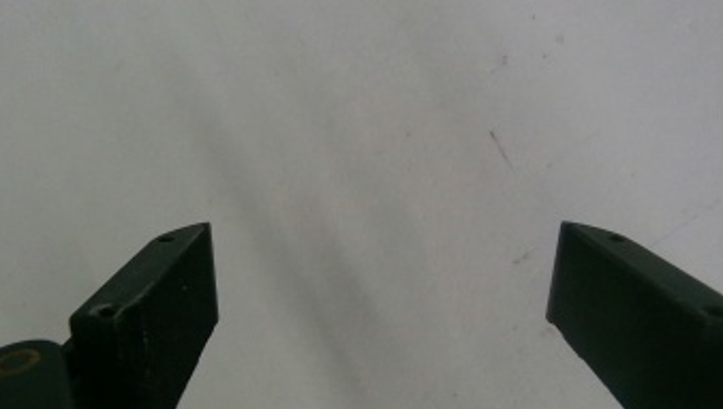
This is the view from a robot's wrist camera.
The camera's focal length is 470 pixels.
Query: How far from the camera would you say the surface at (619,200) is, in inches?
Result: It's roughly 6.8 in from the lens.
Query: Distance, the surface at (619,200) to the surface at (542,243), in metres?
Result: They're about 0.032 m apart.
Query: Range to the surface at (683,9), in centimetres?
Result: The surface at (683,9) sits about 17.7 cm away.
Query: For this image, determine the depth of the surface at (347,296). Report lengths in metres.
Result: Approximately 0.164 m.
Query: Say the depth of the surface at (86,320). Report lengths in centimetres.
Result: I'd estimate 6.2 cm.
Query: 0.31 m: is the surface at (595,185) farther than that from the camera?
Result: Nope.
